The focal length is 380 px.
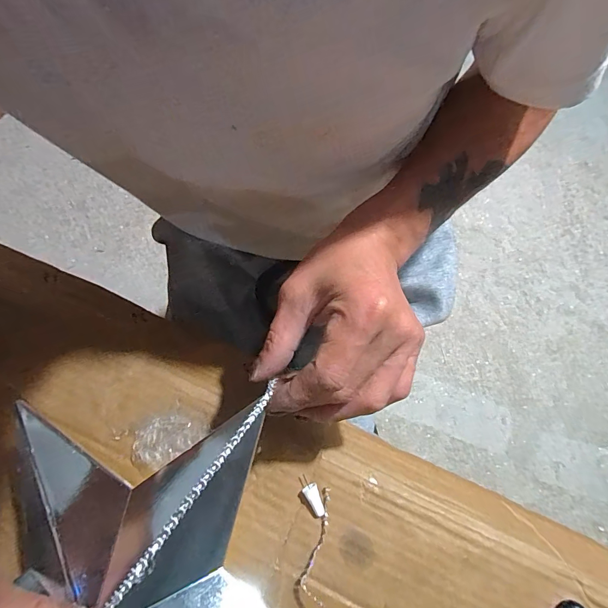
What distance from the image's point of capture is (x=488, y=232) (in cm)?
118.5

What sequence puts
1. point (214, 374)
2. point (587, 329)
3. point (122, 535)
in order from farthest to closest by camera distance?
point (587, 329)
point (214, 374)
point (122, 535)

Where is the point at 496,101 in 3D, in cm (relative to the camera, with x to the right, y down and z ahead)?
(14.4, -15.2, 28.2)

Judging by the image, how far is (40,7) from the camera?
0.554ft

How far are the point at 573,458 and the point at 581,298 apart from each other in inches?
18.33

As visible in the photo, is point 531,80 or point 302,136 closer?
point 302,136

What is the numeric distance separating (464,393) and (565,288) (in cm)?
46.9

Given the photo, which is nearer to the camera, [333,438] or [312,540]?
[312,540]

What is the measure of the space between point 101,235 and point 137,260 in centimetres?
14.4

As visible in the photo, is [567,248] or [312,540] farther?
[567,248]

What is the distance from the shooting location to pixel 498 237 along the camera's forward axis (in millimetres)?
1183

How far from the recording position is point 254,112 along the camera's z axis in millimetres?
202

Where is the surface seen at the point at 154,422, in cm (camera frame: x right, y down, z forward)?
(-12.2, 9.6, 30.7)

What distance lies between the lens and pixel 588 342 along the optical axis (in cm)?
110.5

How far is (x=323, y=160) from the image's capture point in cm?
25.2

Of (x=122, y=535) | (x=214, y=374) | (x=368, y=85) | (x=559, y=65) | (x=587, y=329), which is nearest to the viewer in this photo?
(x=368, y=85)

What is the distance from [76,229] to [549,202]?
150.3 cm

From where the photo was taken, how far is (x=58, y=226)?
3.804 ft

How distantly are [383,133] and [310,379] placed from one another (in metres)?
0.15

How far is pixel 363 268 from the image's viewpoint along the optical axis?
231 mm

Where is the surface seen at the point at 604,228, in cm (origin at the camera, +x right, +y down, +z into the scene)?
(96.8, -24.3, 121.4)

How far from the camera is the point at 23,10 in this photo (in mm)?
172

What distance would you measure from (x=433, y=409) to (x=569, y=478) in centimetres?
39.0
